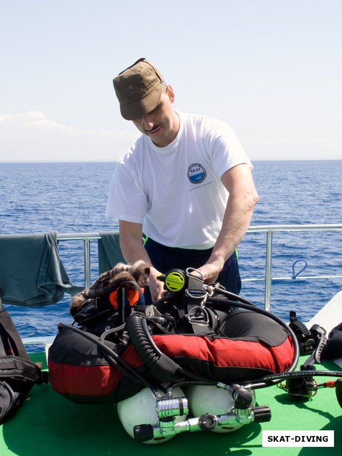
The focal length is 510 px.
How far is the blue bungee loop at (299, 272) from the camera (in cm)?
516.4
